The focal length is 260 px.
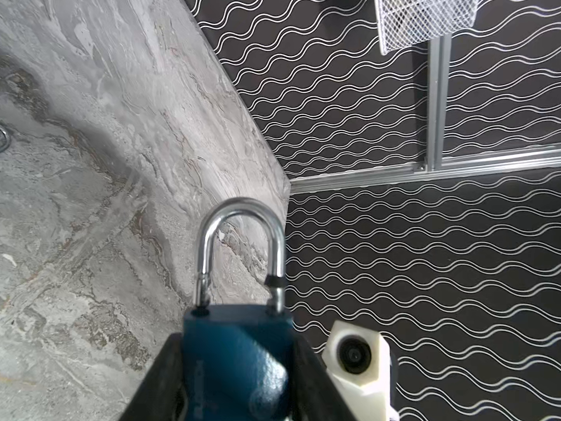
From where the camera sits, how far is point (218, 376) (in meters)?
0.08

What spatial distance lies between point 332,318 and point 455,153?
495 millimetres

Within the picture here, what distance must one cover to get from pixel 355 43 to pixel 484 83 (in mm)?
266

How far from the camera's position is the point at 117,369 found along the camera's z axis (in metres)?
0.30

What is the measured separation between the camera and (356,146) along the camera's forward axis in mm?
765

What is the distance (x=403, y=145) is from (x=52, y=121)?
755 mm

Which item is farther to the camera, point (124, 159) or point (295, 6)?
point (295, 6)

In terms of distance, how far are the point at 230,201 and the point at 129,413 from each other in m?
0.06

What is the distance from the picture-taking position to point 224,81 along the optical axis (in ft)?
1.82

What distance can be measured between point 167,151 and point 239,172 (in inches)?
8.40

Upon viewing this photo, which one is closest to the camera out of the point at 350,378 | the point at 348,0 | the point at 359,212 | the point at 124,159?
the point at 350,378

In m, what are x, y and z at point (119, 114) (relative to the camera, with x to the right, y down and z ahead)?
(-0.215, -0.119, 0.312)

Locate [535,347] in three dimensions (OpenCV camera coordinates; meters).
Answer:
(0.431, 0.220, 0.543)

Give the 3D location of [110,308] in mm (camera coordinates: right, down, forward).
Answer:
(-208, 111, 292)

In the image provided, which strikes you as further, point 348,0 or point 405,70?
point 405,70

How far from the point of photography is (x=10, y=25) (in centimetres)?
20.5

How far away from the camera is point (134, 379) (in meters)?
0.32

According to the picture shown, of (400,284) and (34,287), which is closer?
(34,287)

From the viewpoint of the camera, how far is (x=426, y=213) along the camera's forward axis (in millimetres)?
736

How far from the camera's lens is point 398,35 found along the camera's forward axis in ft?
1.26

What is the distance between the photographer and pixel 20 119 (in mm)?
213

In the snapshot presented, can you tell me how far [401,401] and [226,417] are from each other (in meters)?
0.62

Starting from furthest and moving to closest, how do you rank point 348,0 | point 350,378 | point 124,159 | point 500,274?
point 500,274 > point 348,0 > point 124,159 > point 350,378
